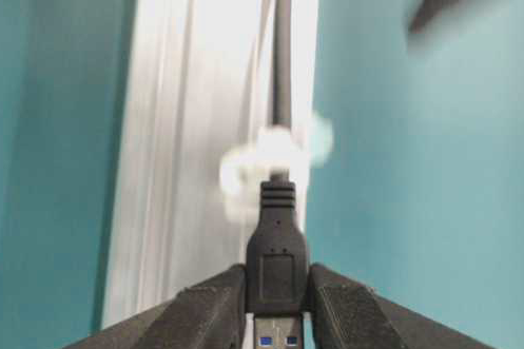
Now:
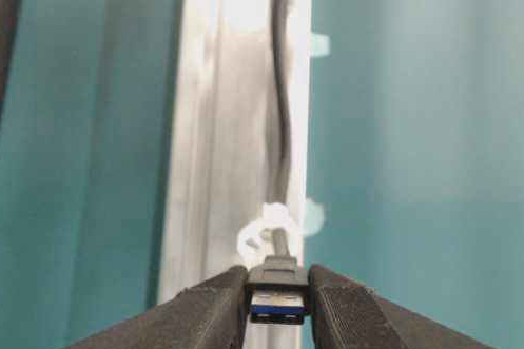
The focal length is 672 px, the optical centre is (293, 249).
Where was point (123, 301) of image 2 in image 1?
[68, 240]
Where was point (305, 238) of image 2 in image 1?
[311, 167]
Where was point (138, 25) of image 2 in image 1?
out of view
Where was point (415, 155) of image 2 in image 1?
[456, 58]
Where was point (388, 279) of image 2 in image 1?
[416, 221]
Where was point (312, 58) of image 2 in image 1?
out of view
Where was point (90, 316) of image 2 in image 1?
[23, 260]
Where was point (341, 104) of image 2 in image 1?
out of view
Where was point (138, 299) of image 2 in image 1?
[88, 240]
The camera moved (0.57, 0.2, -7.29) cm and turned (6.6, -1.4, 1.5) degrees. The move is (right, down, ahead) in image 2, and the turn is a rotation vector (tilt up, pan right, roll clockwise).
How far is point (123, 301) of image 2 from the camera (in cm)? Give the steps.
Same point in image 1: (68, 240)
Lens distortion: small
With the camera's turn undone = (68, 240) rotated by (-6.6, 1.4, -1.5) degrees = (86, 323)
Shift in x = 86 - 123 = -37 px
Pixels from centre = 86 - 293 = -207 px
Depth = (focal length * move right - pixels from centre * move ahead) / shift = (672 * 0.57 - (-207) * (-7.29)) / (-37) = (383.04 - 1509.03) / (-37) = -1125.99 / (-37) = 30.4 cm
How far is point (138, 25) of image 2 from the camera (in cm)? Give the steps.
Same point in image 1: out of view, so can't triangulate
Depth by eye ~ 33.9 cm
